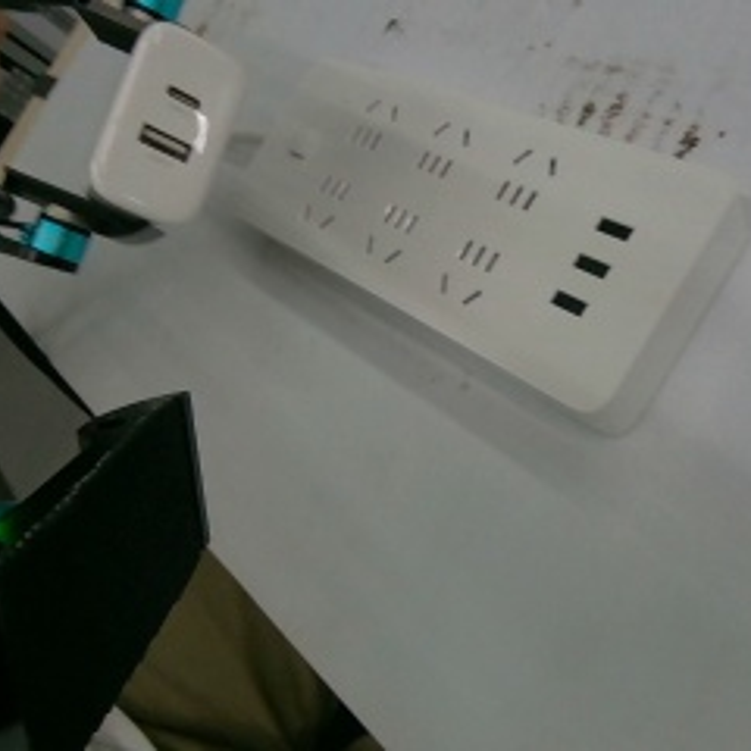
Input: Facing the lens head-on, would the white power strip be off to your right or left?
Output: Left
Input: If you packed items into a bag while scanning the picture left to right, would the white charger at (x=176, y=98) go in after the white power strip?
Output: No
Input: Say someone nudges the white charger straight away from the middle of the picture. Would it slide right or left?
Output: Left
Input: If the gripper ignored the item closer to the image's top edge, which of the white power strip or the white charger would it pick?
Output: The white power strip
